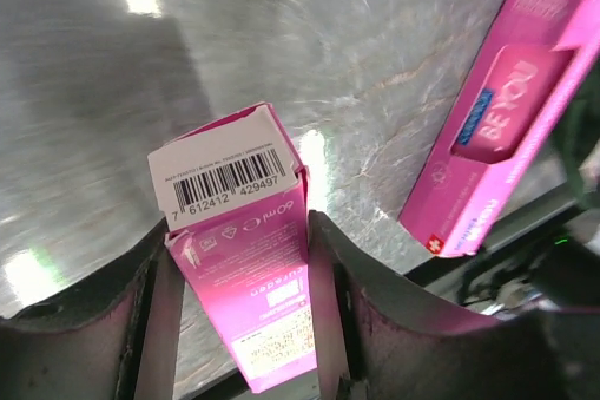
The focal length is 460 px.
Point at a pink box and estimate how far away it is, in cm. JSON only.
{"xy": [556, 19], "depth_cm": 21.0}
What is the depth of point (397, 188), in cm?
27.2
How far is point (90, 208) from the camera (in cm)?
17.9
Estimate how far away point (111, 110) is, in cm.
16.2
